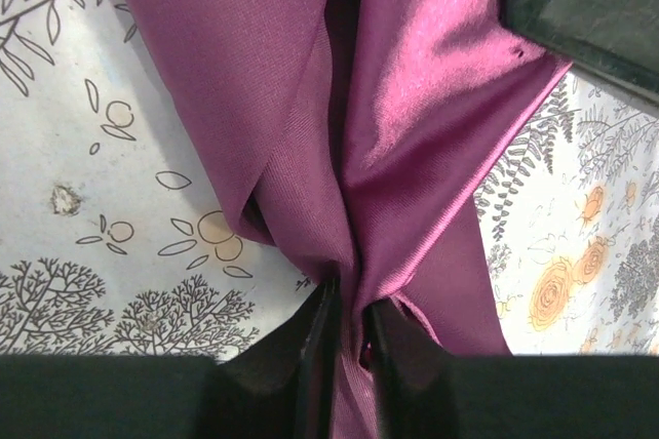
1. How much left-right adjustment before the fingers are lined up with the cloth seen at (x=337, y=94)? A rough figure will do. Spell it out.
left by three millimetres
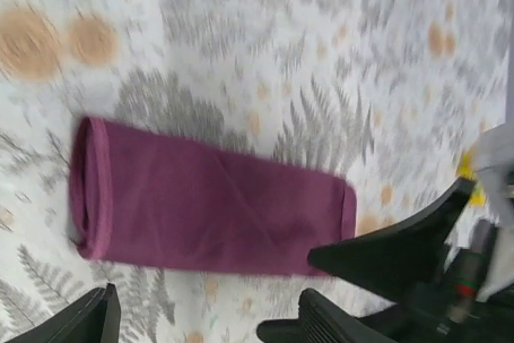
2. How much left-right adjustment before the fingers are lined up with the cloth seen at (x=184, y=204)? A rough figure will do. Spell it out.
left by sixteen millimetres
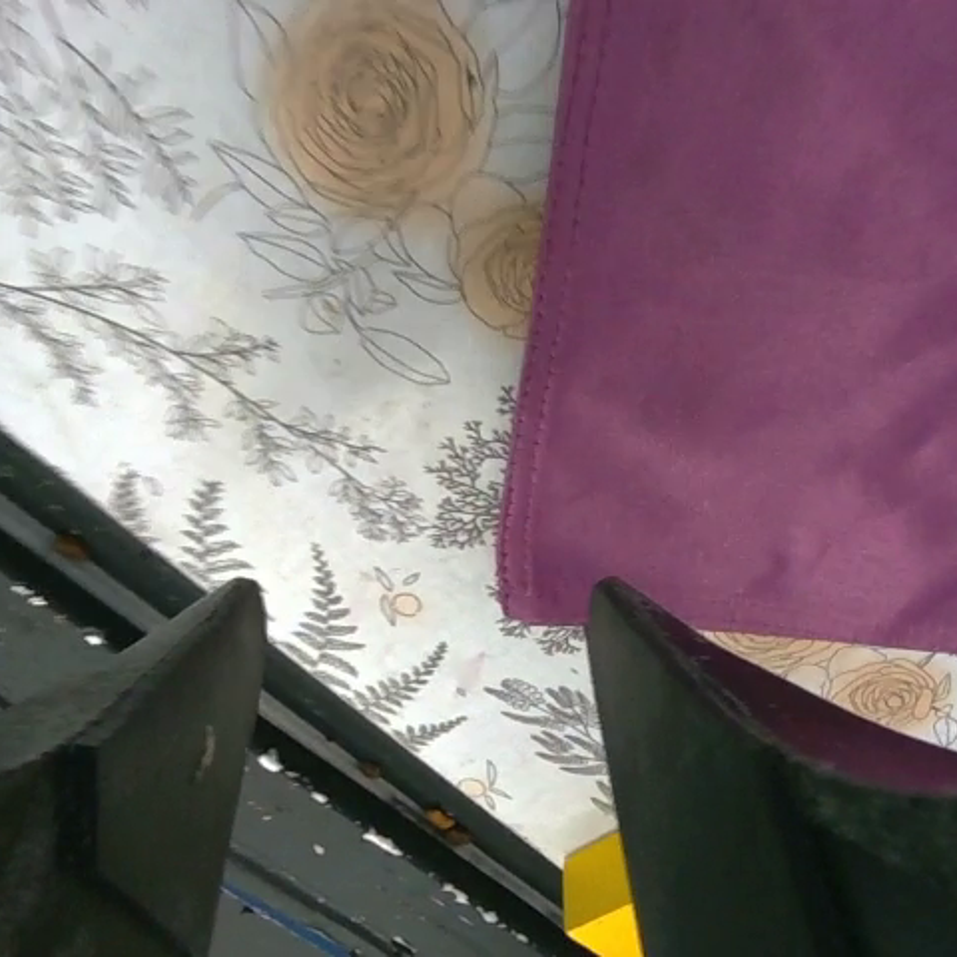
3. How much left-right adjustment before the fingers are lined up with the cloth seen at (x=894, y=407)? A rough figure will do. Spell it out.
right by ninety-five millimetres
